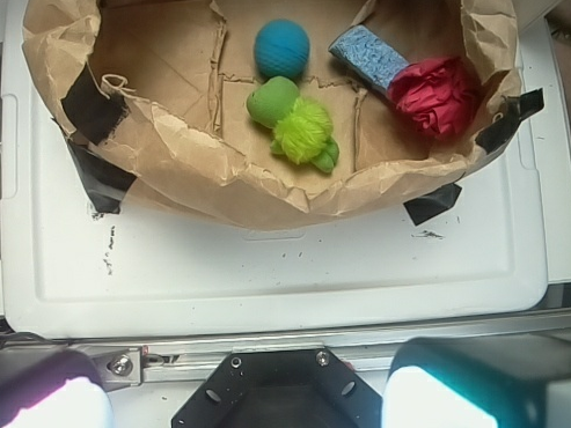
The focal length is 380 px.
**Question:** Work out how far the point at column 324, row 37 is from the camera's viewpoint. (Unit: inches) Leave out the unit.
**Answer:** 12.0

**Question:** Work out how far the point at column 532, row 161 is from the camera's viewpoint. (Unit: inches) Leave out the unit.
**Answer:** 12.3

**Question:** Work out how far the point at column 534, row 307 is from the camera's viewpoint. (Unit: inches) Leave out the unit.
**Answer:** 11.9

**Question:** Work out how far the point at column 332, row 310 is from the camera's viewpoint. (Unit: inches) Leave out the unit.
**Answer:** 11.1

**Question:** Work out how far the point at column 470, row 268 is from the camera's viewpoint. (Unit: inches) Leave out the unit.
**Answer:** 11.7

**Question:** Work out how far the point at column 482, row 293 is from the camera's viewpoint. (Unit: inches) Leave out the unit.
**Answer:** 11.6

